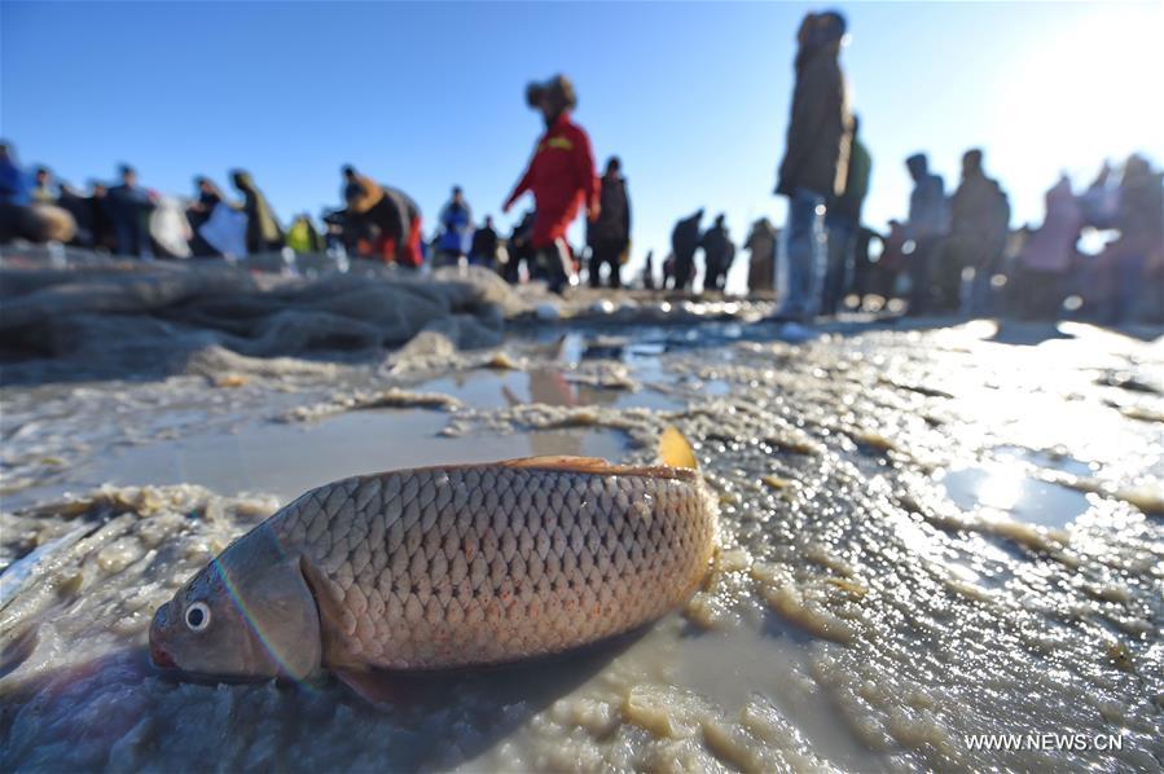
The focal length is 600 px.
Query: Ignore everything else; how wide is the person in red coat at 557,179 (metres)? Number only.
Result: 0.510
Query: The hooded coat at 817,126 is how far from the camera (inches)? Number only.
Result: 146.4
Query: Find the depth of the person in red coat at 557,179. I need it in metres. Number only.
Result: 3.903
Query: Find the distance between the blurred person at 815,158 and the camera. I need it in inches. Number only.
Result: 148.7
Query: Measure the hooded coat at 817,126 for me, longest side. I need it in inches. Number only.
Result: 36.1
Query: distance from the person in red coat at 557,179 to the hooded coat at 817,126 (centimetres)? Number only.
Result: 165.8
